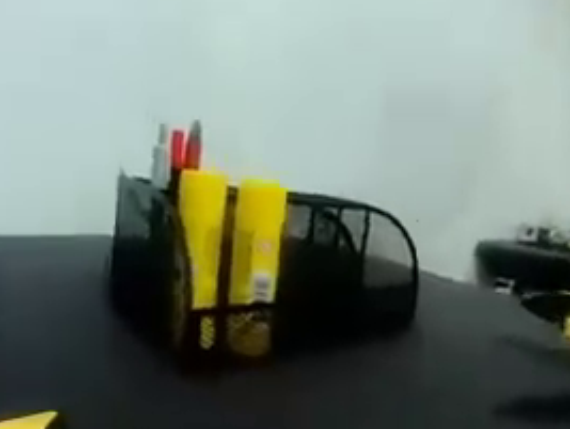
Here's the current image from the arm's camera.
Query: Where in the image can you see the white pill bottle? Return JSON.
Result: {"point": null}
Query: Where in the image do you see the holder, and how far from the camera (in millimetres)? Return JSON.
Result: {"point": [331, 295], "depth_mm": 362}
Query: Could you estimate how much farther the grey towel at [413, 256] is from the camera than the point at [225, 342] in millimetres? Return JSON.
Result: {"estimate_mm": null}
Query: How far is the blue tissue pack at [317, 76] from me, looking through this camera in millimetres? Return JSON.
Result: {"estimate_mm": null}
